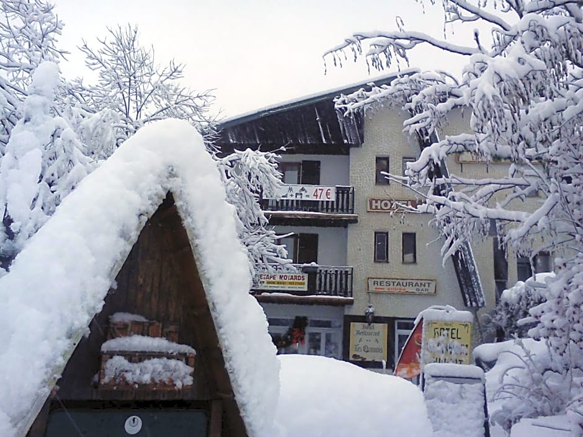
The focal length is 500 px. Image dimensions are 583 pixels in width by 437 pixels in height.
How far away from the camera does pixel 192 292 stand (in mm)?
2539

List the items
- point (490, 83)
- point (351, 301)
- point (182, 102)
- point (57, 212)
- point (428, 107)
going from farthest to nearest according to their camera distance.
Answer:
point (351, 301)
point (182, 102)
point (428, 107)
point (490, 83)
point (57, 212)

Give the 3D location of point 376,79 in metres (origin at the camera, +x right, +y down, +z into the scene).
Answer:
(3.26, -5.35, 19.27)

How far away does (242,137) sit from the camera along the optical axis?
1922cm

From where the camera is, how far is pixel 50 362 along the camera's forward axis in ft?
6.22

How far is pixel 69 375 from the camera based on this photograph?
2.29m

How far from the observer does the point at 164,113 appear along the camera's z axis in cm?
1252

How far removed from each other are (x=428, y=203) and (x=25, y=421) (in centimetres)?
614

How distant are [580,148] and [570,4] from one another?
149cm

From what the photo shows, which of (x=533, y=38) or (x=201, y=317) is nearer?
(x=201, y=317)

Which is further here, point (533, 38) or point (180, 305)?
point (533, 38)

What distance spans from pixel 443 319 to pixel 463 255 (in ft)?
41.6

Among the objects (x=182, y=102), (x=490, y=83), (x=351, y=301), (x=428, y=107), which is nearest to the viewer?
(x=490, y=83)

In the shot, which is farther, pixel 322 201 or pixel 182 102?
pixel 322 201

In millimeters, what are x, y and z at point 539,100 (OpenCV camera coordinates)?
(2974, -1411, 5984)

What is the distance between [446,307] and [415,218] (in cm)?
1383

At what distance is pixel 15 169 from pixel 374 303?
1385 centimetres

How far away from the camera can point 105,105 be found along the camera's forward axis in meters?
12.0

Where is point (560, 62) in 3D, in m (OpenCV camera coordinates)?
(2.55, -1.48, 4.72)

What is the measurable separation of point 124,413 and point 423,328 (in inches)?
146

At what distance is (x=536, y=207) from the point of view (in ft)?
63.3

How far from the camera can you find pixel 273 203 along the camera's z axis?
62.6ft

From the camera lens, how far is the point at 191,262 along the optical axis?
243cm
